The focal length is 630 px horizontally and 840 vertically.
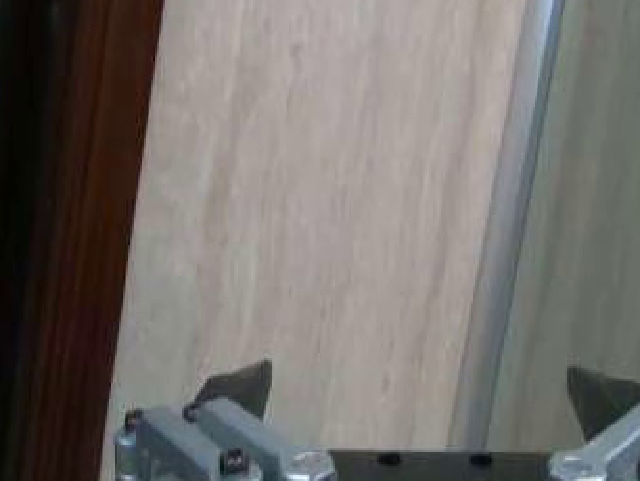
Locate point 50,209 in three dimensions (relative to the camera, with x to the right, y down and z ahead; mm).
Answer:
(-224, -21, 549)

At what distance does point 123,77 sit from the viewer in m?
0.541

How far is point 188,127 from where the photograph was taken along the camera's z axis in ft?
1.977

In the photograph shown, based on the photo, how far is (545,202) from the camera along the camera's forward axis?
2.655 feet

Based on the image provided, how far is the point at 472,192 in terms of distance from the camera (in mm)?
814

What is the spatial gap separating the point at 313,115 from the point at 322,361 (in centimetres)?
21.4

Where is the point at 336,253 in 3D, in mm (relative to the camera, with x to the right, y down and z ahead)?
(20, 10, 716)

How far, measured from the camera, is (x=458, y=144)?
787 mm

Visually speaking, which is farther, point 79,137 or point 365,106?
point 365,106

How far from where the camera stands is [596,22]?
2.509 feet

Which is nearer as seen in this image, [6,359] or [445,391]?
[6,359]

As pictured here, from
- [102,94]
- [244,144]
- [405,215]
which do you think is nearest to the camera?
[102,94]

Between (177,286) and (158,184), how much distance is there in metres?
0.078

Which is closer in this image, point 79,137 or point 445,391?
point 79,137

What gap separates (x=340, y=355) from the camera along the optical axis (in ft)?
2.443

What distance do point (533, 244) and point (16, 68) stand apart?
2.030ft

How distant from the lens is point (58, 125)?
547mm

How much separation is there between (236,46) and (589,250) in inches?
18.62

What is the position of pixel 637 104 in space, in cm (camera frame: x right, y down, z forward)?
(39.0, -12.5, 72.0)

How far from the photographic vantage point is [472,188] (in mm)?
813

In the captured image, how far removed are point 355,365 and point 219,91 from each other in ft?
0.987

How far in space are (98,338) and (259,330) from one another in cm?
17.0

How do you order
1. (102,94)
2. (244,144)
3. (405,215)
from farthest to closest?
(405,215) → (244,144) → (102,94)
